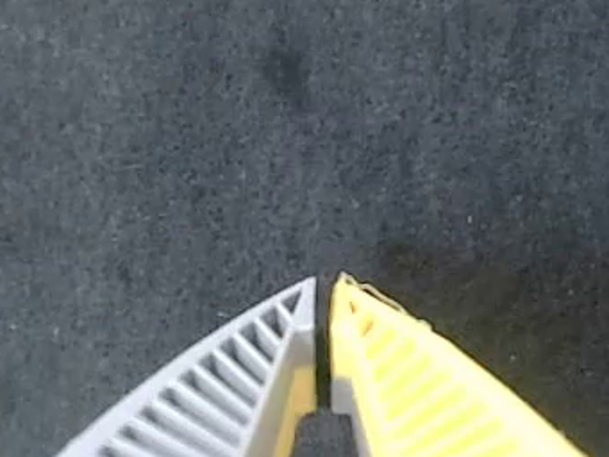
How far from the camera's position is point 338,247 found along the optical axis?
6.09 inches

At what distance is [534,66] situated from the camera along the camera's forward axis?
0.148 m

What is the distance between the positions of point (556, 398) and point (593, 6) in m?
0.073

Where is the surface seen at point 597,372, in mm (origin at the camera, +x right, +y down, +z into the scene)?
(53, 26, 146)

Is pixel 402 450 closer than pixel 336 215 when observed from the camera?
Yes

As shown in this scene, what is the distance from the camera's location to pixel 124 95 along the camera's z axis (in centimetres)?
16.2

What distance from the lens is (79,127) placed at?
16.4 centimetres

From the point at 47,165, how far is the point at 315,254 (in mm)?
57

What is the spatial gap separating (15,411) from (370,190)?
0.270ft

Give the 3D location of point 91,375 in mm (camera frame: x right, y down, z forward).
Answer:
(-41, 28, 164)

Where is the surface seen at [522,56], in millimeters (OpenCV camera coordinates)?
(41, -32, 148)

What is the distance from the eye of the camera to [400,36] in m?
0.152

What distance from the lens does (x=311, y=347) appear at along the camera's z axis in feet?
0.410

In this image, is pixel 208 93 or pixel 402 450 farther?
pixel 208 93

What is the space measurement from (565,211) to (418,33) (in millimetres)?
43

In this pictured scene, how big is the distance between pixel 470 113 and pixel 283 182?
0.125ft

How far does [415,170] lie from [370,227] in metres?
0.014

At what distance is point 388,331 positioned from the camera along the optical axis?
0.121m

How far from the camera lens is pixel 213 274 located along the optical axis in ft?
0.517

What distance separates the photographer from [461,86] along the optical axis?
150mm

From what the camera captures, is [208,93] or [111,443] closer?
[111,443]
